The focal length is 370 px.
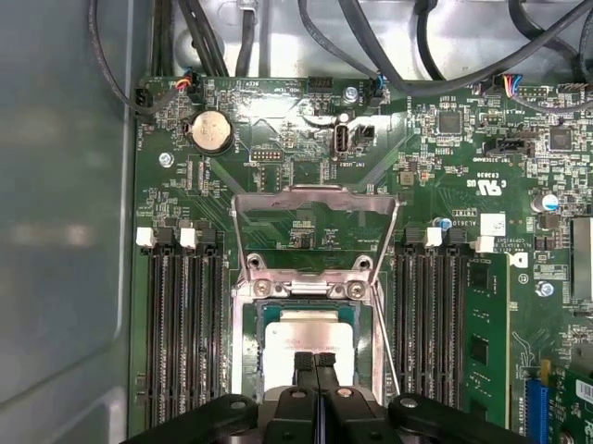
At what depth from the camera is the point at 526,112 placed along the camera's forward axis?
0.623ft

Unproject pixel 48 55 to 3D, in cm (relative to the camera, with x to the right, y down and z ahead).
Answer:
(-8.4, -5.8, 12.4)

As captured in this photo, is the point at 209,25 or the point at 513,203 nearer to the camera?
the point at 513,203

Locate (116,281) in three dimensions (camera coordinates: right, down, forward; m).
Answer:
(-0.086, 0.027, 0.176)

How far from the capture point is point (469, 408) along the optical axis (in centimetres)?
17.4

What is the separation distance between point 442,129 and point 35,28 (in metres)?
0.18

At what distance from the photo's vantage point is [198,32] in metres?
0.20

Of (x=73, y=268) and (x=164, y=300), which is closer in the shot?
(x=73, y=268)

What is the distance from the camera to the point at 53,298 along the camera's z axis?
5.14 inches

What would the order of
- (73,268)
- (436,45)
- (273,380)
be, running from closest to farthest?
1. (73,268)
2. (273,380)
3. (436,45)

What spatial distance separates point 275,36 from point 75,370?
192mm

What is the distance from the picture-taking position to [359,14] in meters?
0.14

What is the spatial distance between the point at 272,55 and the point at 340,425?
0.19 m

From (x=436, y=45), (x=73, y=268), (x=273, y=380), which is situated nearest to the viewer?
(x=73, y=268)

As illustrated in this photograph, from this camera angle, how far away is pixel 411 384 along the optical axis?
183mm

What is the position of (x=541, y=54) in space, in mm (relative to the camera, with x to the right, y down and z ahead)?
(137, -96, 202)

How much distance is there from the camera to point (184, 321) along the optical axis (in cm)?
18.5

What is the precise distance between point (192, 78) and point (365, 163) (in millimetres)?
94

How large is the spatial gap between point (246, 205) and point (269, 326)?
6.9 centimetres

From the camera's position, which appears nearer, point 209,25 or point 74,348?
point 74,348

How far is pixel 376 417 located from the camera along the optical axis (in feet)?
0.31

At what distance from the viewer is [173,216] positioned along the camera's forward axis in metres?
0.19

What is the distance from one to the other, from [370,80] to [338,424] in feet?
0.52
